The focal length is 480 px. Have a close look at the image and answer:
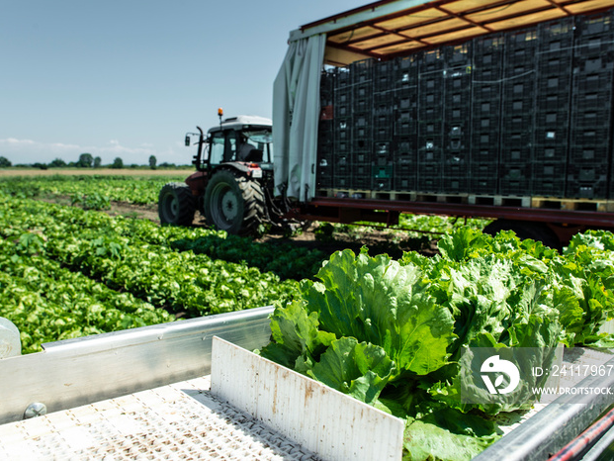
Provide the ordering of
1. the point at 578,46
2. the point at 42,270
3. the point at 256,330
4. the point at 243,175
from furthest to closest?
1. the point at 243,175
2. the point at 42,270
3. the point at 578,46
4. the point at 256,330

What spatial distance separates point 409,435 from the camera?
1509 millimetres

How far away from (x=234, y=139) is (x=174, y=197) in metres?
2.95

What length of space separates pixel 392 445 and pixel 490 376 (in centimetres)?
58

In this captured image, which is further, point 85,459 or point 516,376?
point 516,376

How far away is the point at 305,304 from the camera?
6.47 feet

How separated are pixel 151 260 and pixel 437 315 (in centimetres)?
743

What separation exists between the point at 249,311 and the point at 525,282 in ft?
4.33

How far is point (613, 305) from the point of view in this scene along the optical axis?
2.55m

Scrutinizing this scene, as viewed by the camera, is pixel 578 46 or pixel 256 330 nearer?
pixel 256 330

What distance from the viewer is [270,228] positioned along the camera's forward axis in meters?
11.8

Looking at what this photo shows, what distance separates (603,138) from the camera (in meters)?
5.75

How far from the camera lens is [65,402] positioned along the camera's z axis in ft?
6.07

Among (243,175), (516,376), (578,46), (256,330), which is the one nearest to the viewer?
(516,376)

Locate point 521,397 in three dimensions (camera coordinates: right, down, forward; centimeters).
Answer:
(77, 60, 174)

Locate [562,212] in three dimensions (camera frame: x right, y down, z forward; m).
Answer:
(3.23, -0.23, 6.11)

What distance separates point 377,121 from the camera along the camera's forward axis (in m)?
8.10

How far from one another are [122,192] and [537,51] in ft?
96.3

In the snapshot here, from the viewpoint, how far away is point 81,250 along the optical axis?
9025 mm

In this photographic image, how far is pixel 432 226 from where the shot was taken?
45.9 ft

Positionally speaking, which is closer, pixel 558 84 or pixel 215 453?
pixel 215 453

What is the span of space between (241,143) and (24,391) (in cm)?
1064

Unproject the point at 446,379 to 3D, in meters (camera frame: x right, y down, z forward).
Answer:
(0.51, 0.54, 1.75)
